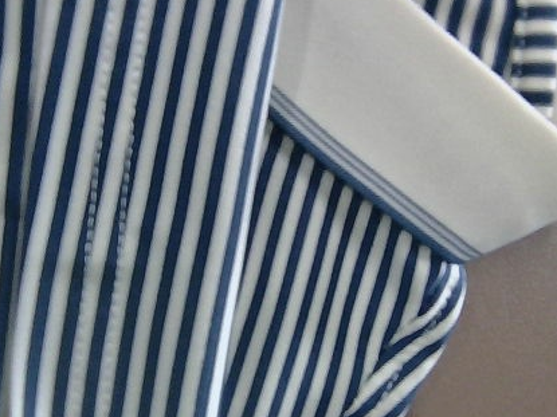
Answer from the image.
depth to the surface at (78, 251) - 127 mm
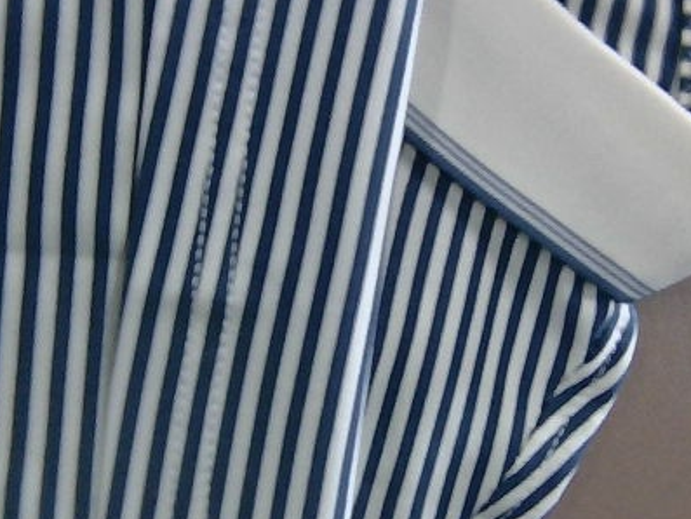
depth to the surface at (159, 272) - 153 mm
